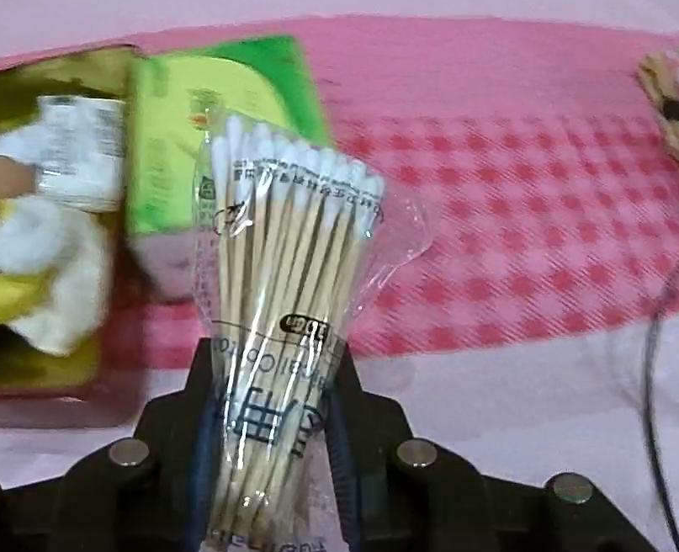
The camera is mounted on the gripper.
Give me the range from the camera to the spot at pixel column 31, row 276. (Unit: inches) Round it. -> Roughly 8 inches.
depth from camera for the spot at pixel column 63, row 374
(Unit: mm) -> The depth is 222 millimeters.
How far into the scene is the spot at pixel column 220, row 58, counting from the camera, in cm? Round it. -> Depth: 25 centimeters.
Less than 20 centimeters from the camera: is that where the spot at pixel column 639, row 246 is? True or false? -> False
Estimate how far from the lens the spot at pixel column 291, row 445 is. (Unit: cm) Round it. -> Depth: 10 centimeters.
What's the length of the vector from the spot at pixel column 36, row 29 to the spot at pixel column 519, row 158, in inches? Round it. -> Looks like 17 inches.
